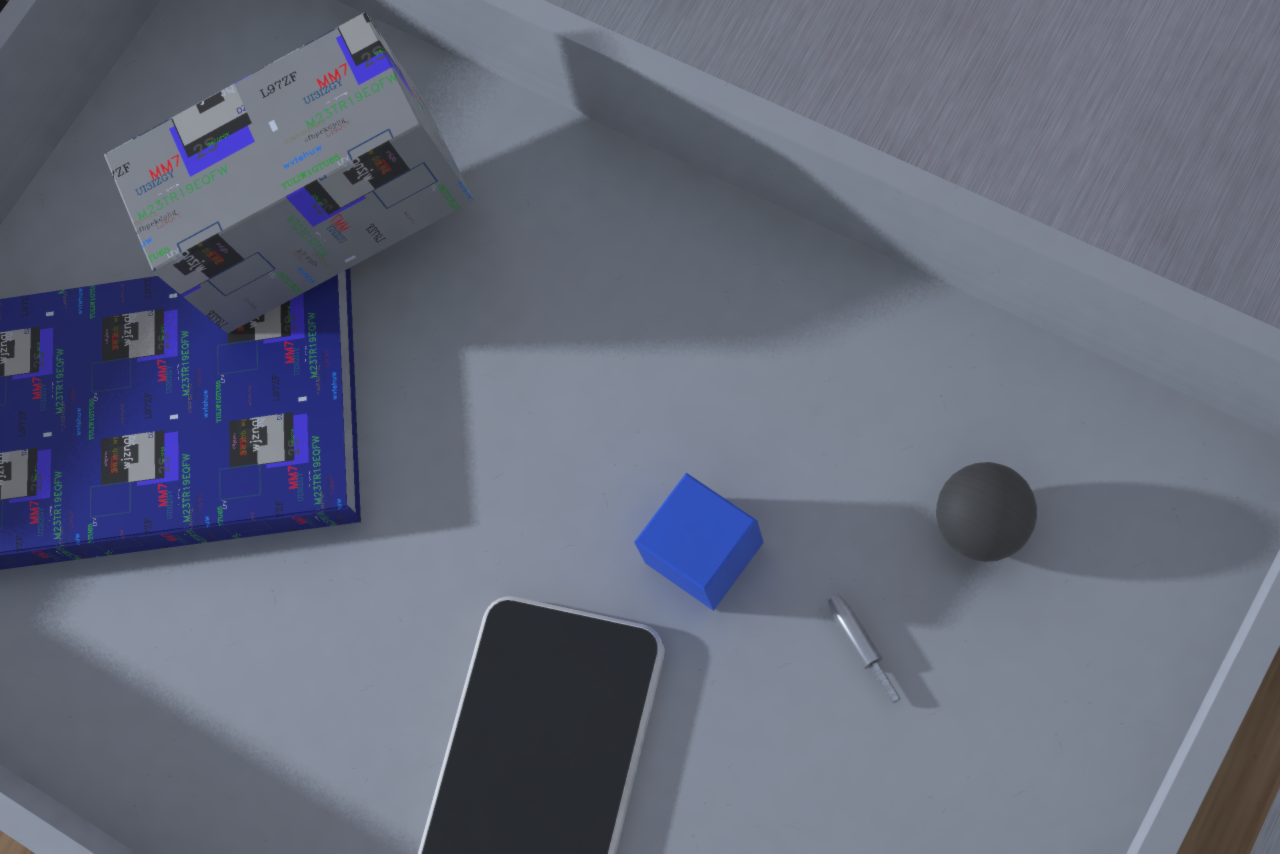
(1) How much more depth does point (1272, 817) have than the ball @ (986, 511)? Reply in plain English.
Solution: That's about 736 millimeters.
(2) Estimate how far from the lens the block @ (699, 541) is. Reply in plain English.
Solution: The block @ (699, 541) sits about 734 millimeters away.
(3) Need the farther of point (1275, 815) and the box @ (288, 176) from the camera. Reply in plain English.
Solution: Point (1275, 815), it's more distant.
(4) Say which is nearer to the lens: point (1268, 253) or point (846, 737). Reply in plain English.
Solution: The nearer one is point (846, 737).
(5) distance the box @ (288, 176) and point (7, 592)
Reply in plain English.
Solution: Straight line: 231 millimeters.
